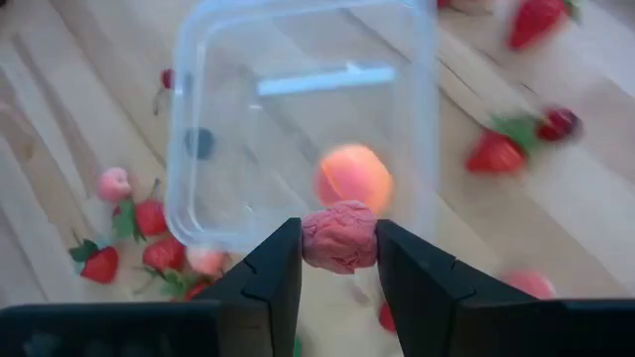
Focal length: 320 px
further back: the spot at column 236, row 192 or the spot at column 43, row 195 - the spot at column 43, row 195
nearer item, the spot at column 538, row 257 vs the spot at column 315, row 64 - the spot at column 538, row 257
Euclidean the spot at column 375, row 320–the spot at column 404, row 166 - 0.12 meters
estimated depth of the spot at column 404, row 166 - 0.24 meters
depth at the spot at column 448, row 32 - 0.24 meters
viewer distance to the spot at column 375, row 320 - 0.24 meters
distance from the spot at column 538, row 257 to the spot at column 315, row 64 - 0.21 meters
